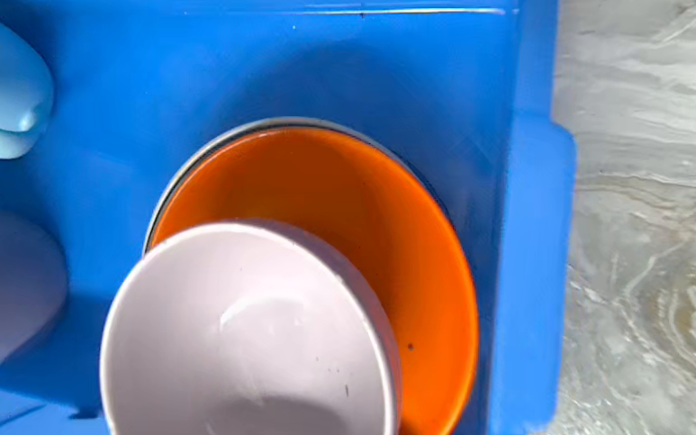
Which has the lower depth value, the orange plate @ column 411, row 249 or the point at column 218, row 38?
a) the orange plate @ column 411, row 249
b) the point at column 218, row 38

a

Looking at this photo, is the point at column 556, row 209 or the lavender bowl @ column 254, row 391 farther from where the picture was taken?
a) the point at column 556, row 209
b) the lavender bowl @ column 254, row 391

b

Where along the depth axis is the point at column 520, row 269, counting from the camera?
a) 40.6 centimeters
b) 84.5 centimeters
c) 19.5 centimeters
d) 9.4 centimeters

c

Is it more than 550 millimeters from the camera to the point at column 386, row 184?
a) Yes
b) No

b

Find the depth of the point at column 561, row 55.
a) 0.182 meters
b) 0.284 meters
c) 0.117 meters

b

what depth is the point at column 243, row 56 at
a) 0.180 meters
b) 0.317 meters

b

